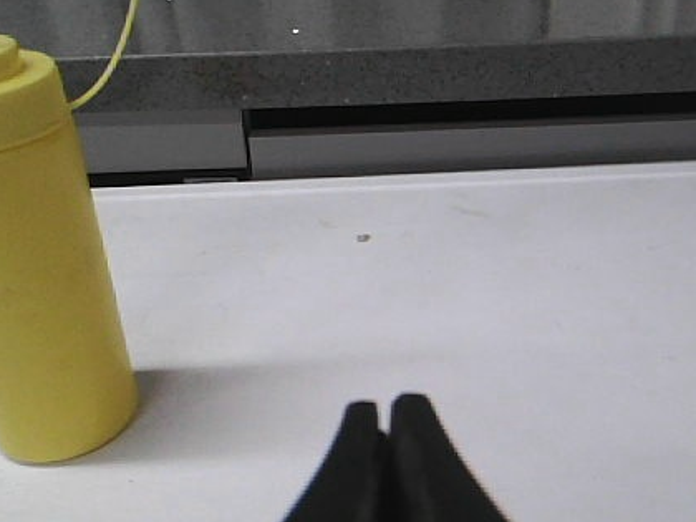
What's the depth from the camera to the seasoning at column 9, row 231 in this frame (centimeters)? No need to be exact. 30 cm.
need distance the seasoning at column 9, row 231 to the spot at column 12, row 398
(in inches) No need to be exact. 3 in.
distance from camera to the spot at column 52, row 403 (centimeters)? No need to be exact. 35 cm.
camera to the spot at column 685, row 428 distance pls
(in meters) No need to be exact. 0.35 m.
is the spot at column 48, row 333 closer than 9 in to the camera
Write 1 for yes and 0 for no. 0
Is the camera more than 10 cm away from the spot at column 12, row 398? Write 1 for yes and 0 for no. 1
